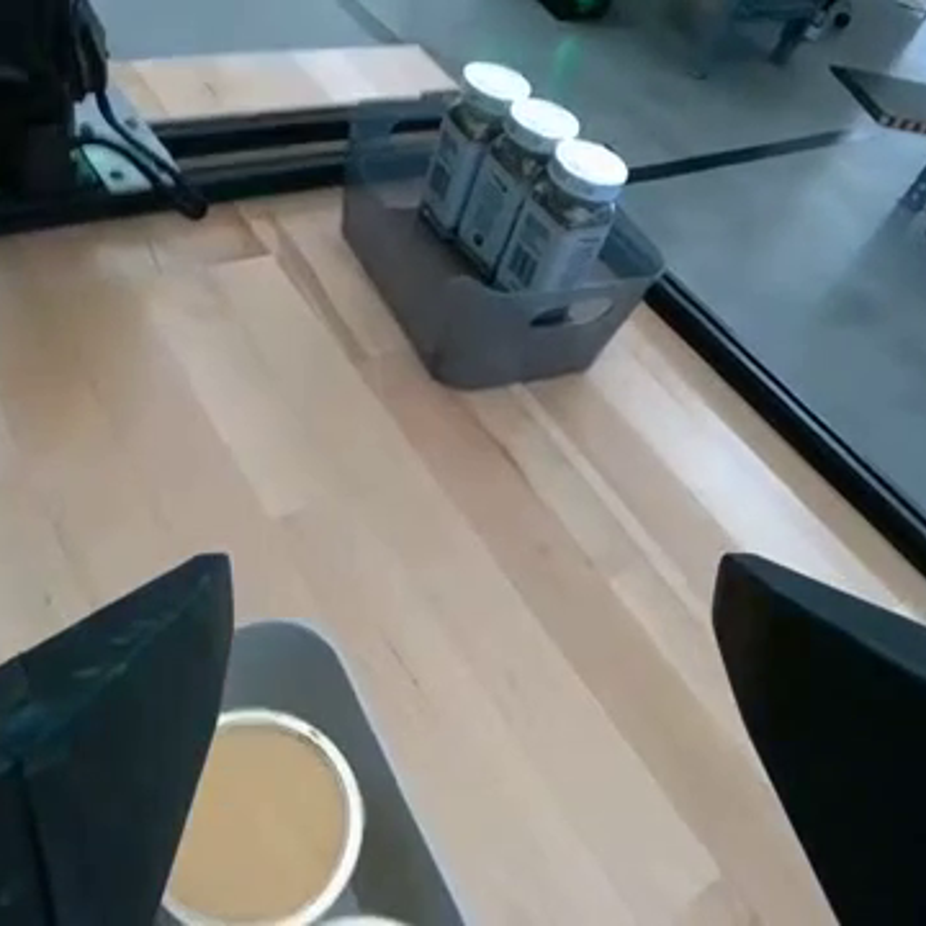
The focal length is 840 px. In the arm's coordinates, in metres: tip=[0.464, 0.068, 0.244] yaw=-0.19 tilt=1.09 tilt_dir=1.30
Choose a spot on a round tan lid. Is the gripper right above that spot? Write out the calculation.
Round tan lid: at (261, 821)
Spot straight below the gripper: (351, 890)
Gap right in the image ≈ -0.024 m
Gap up in the image ≈ 0.016 m
Image right, in the arm's axes = (cos(yaw), sin(yaw)) = (cos(-0.19), sin(-0.19)) = (0.982, -0.189)
Image up, in the arm's axes = (-sin(yaw), cos(yaw)) = (0.189, 0.982)
Move = gap right * image right + gap up * image up = -0.024 * (0.982, -0.189) + 0.016 * (0.189, 0.982) = (-0.021, 0.020) m
Goal = tip + move = (0.464, 0.068) + (-0.021, 0.020) = (0.443, 0.088) m
Length of the move = sqrt((-0.021)^2 + 0.020^2) = 0.029 m
Lined up (within 0.02 m)? 0.029 >= 0.02, so no
